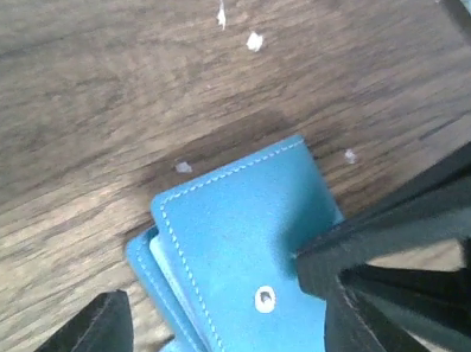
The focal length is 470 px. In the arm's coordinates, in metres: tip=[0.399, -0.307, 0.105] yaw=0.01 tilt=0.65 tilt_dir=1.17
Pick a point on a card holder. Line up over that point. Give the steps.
Card holder: at (215, 266)
Where the gripper would land: (166, 275)
Gap right in the picture ≈ 0.017 m
Gap up in the picture ≈ 0.003 m
Picture right, in the arm's axes = (cos(yaw), sin(yaw)) = (cos(0.01), sin(0.01)) = (1.000, 0.010)
Picture up, in the arm's axes = (-sin(yaw), cos(yaw)) = (-0.010, 1.000)
Move = gap right × picture right + gap up × picture up = 0.017 × (1.000, 0.010) + 0.003 × (-0.010, 1.000) = (0.017, 0.003) m
Goal = tip + move = (0.399, -0.307) + (0.017, 0.003) = (0.416, -0.304) m
Length of the move = √(0.017² + 0.003²) = 0.017 m
Lined up already (within 0.02 m)? 0.017 < 0.02, so yes
